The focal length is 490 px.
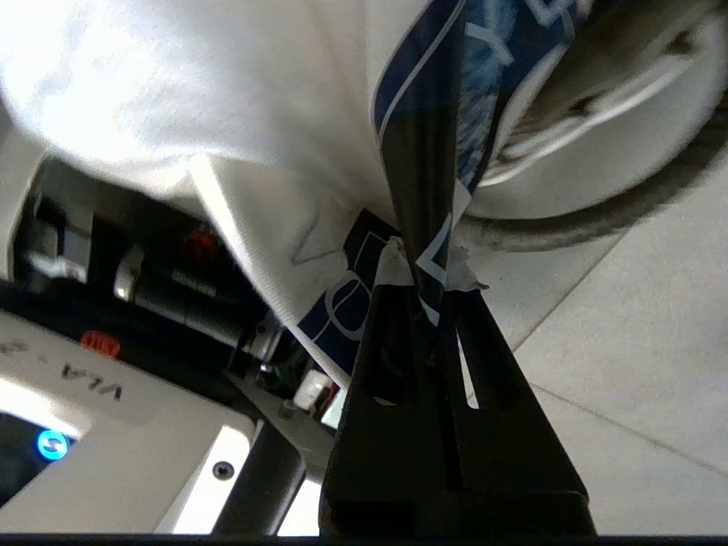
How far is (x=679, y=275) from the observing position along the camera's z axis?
609 millimetres

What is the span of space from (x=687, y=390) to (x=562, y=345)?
208mm

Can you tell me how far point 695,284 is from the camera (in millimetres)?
614

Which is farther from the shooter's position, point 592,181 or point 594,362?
point 594,362

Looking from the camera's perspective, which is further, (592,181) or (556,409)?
(556,409)

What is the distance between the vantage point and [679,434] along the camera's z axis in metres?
0.785

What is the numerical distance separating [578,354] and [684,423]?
234 mm

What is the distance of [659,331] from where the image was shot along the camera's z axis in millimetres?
668

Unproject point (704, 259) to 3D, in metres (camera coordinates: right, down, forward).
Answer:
(0.420, -0.017, 0.590)

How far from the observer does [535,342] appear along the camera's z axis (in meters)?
0.724

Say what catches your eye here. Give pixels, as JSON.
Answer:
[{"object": "dark blue chest graphic", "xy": [424, 151]}]

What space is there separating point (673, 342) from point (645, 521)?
0.484 m

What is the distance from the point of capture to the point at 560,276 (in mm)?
646

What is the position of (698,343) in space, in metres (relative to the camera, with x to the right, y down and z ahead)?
(0.466, 0.099, 0.667)

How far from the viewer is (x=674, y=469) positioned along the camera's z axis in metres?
0.837

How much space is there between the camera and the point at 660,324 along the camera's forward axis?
660 millimetres

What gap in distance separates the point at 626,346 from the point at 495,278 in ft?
0.742

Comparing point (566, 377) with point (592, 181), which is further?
point (566, 377)
